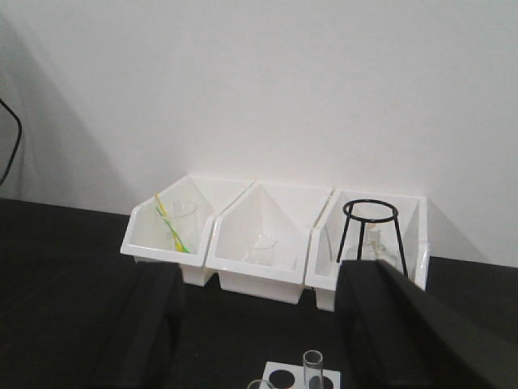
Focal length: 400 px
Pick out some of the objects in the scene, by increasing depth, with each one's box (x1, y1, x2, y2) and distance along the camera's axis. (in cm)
clear glass flask: [346, 223, 398, 267], 62.2 cm
white plastic bin: [305, 189, 429, 311], 62.4 cm
white plastic bin: [121, 175, 252, 286], 70.9 cm
yellow green stick: [155, 194, 190, 254], 72.9 cm
clear glass beaker: [157, 200, 198, 252], 73.0 cm
clear glass beaker: [246, 234, 278, 266], 77.1 cm
white plastic bin: [206, 182, 332, 304], 79.8 cm

